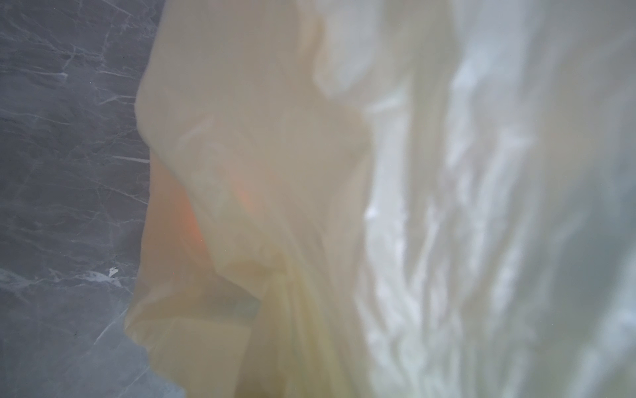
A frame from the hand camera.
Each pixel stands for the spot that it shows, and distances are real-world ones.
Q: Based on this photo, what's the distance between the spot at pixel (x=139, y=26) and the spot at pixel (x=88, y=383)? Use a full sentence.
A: A string stretched from the spot at pixel (x=139, y=26) to the spot at pixel (x=88, y=383) would measure 29.0 cm.
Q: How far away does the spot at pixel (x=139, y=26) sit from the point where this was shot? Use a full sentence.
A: The range from the camera to the spot at pixel (x=139, y=26) is 19.5 cm.
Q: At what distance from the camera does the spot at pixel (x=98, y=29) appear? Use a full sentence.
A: By my estimate, the spot at pixel (x=98, y=29) is 18.5 cm from the camera.
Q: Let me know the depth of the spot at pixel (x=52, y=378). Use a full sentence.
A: The range from the camera to the spot at pixel (x=52, y=378) is 17.9 cm.
